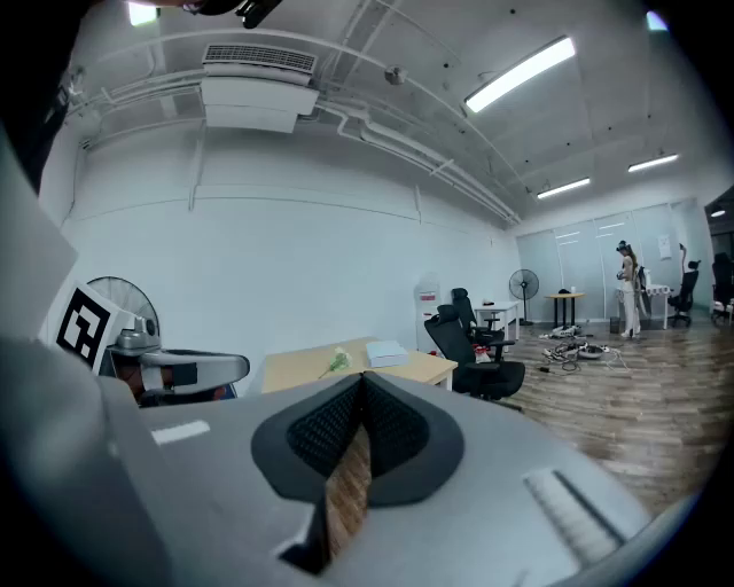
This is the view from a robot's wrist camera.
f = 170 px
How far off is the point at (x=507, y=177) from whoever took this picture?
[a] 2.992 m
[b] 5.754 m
[a]
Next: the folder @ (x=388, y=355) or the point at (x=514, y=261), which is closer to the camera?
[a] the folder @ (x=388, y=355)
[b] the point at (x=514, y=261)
[a]
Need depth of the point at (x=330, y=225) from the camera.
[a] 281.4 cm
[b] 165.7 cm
[b]
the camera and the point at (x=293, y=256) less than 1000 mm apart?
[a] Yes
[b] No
[b]
